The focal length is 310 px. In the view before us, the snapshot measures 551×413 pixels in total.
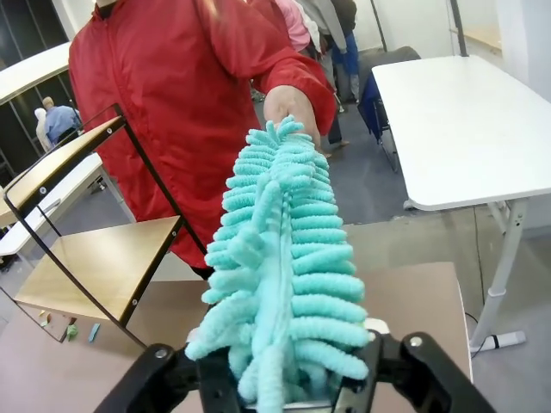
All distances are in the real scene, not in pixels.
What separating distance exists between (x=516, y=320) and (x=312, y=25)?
2326mm

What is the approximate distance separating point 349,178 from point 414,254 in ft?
3.045

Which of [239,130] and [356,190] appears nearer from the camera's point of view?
[239,130]

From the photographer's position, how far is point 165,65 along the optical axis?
46.8cm

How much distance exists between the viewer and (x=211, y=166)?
1.898ft

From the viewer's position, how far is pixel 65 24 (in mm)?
4198

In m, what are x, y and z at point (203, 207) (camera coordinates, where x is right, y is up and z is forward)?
(-0.147, 0.016, 0.616)

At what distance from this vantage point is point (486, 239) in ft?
4.471

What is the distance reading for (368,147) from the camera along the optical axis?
100.35 inches

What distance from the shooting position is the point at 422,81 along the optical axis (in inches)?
41.91

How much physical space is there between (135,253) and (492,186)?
0.661 meters

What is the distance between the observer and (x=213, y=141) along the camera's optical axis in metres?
0.557

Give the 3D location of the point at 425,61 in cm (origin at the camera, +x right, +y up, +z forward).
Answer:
(74.1, 76.3, 127.8)

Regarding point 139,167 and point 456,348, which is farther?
point 139,167

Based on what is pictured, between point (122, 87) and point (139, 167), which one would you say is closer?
point (122, 87)

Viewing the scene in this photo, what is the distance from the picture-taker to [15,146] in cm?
468.8

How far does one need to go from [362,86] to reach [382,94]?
1.228m

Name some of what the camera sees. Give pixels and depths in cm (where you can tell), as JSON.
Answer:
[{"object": "teal fluffy duster", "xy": [276, 258]}, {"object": "shelf", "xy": [94, 258], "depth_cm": 46.5}]
